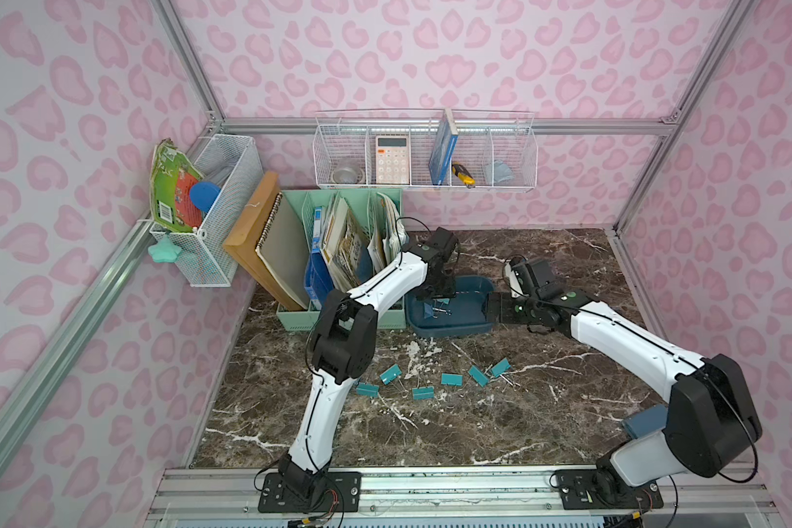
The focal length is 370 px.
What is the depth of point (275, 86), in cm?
91.0
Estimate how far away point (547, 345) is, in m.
0.962
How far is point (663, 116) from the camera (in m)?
0.967
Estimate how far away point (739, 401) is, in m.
0.445
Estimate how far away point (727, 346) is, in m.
0.846
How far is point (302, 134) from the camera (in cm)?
100.7
